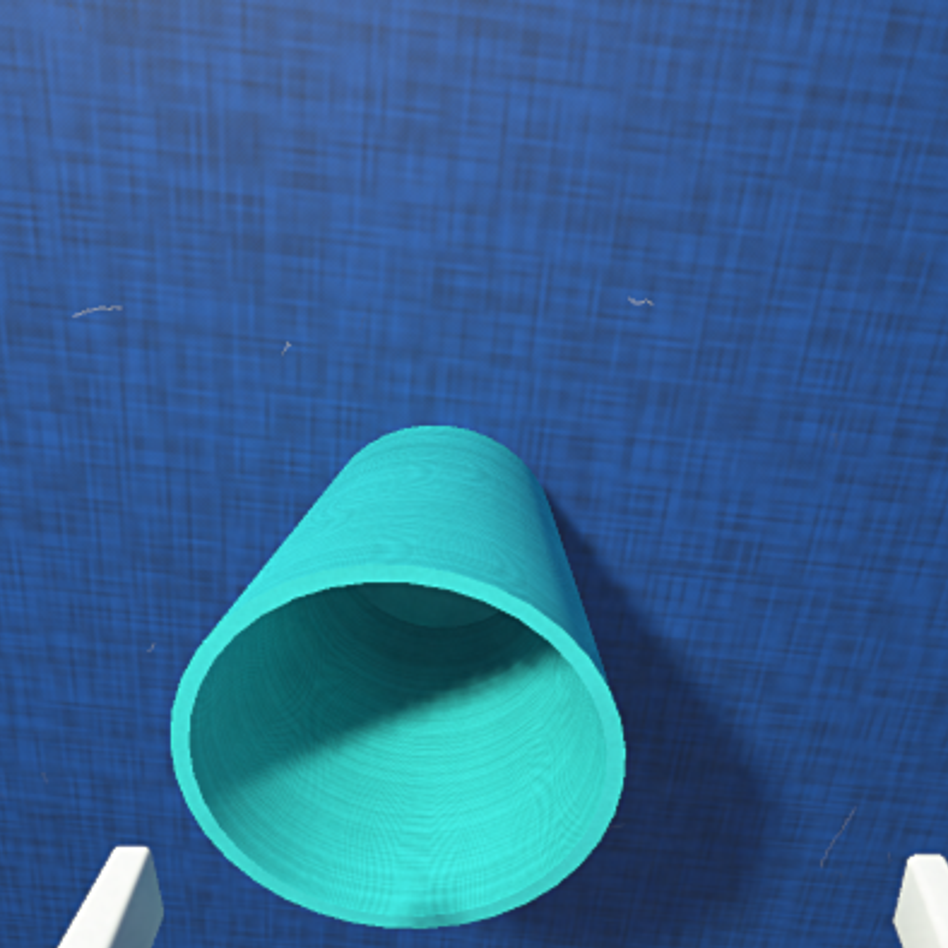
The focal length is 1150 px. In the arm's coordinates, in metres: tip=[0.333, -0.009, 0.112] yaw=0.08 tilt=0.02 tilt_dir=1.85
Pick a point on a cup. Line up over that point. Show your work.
Cup: at (407, 696)
Where the gripper would land: (533, 596)
Offset right in the picture ≈ -0.027 m
Offset up in the picture ≈ -0.050 m
Picture right, in the arm's axes = (cos(yaw), sin(yaw)) = (cos(0.08), sin(0.08)) = (0.997, 0.080)
Picture up, in the arm's axes = (-sin(yaw), cos(yaw)) = (-0.080, 0.997)
Move = offset right × picture right + offset up × picture up = -0.027 × (0.997, 0.080) + (-0.050) × (-0.080, 0.997) = (-0.023, -0.052) m
New position = tip + move = (0.333, -0.009) + (-0.023, -0.052) = (0.310, -0.061) m
Length of the move = √((-0.023)² + (-0.052)²) = 0.057 m
Already lined up (within 0.02 m)? 0.057 ≥ 0.02, so no
